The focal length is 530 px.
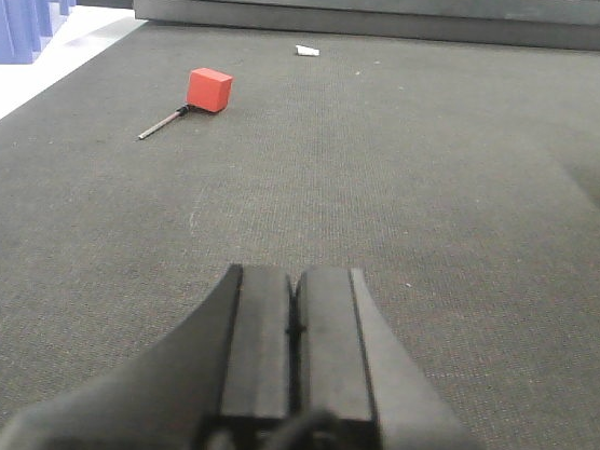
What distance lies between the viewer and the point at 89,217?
379 millimetres

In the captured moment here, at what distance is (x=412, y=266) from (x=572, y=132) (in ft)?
1.170

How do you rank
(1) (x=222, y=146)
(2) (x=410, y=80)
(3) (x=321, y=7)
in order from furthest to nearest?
1. (3) (x=321, y=7)
2. (2) (x=410, y=80)
3. (1) (x=222, y=146)

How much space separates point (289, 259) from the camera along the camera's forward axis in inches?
13.82

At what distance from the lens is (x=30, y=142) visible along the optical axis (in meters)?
0.485

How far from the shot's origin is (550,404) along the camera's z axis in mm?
266

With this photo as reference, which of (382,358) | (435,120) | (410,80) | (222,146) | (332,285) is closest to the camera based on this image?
(382,358)

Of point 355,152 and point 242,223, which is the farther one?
point 355,152

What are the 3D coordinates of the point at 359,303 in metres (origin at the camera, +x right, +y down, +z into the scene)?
(0.011, 0.015, 0.104)

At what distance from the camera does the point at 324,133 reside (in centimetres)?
54.5

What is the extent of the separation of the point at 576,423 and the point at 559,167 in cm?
31.4

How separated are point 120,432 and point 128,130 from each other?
49.6cm

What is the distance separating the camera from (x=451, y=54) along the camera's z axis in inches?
33.90

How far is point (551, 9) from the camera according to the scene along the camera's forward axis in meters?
0.922

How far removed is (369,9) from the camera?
0.924 metres

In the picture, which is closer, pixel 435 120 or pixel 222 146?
pixel 222 146

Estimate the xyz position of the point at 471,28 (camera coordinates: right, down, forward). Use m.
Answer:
(0.304, -0.350, 0.942)

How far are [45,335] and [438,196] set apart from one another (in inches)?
11.97

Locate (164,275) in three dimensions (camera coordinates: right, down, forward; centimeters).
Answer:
(-8.3, 3.1, 32.7)

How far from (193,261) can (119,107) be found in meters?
0.307

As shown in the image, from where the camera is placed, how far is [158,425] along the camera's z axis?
6.4cm

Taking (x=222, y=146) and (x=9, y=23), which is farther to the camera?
(x=9, y=23)

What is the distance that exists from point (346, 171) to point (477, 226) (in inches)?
4.83
